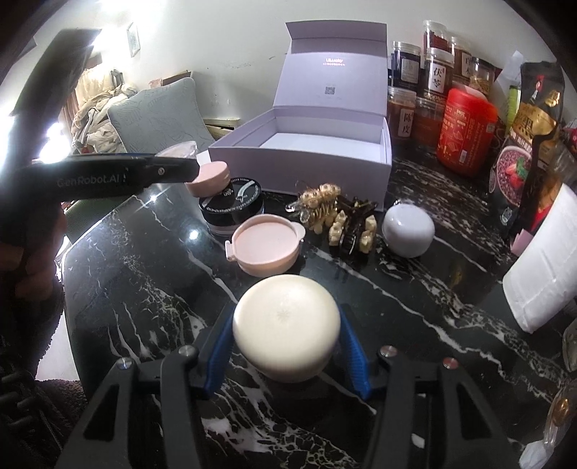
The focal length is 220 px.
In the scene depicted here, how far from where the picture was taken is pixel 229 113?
2.941 feet

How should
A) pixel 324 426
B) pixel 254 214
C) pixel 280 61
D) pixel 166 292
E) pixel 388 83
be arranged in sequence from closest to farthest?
1. pixel 324 426
2. pixel 166 292
3. pixel 254 214
4. pixel 388 83
5. pixel 280 61

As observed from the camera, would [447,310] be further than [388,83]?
No

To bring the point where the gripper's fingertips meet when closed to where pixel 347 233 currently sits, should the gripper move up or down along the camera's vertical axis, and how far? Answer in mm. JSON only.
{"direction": "up", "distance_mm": 50}

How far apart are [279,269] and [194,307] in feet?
0.258

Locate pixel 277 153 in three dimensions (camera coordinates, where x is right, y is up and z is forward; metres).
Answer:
(-0.010, 0.106, 0.230)

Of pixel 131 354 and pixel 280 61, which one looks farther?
pixel 280 61

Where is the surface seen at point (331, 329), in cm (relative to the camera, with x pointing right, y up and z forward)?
(2.0, -3.6, 9.5)

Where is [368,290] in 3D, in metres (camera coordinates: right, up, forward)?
(0.067, -0.033, 0.171)

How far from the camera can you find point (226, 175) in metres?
0.217

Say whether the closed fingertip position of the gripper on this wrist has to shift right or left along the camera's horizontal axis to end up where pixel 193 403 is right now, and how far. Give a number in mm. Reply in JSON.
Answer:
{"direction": "left", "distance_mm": 30}

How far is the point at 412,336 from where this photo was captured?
139 millimetres

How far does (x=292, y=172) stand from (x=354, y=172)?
70 millimetres

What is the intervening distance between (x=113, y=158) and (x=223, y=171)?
0.143 meters

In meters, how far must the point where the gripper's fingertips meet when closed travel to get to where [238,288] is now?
0.066

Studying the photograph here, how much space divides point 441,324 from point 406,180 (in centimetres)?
21.8

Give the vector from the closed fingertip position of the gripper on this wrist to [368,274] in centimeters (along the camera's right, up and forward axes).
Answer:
(6.9, 1.5, 5.2)

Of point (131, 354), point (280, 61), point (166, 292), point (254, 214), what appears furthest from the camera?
point (280, 61)

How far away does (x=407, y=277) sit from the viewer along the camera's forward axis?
17.4 centimetres

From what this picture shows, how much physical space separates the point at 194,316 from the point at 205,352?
10.0cm

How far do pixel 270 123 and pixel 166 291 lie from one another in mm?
364

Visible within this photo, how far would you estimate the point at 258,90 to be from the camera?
709mm

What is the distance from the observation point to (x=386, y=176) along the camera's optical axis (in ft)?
0.664

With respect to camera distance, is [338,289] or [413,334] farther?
[338,289]

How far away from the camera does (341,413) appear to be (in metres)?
0.110

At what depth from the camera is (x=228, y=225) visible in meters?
0.210

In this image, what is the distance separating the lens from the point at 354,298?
0.167 m
